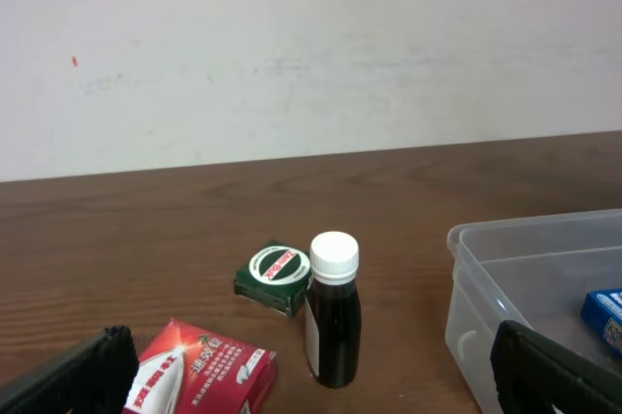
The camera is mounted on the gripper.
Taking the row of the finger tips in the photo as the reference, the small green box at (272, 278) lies above it.
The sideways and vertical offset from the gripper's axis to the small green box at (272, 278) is 1.1 in to the left and 5.1 in down.
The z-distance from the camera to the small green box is 13.2 in.
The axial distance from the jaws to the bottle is 4.5 in.
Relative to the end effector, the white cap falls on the right.
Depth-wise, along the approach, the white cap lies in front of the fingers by 4.8 in.
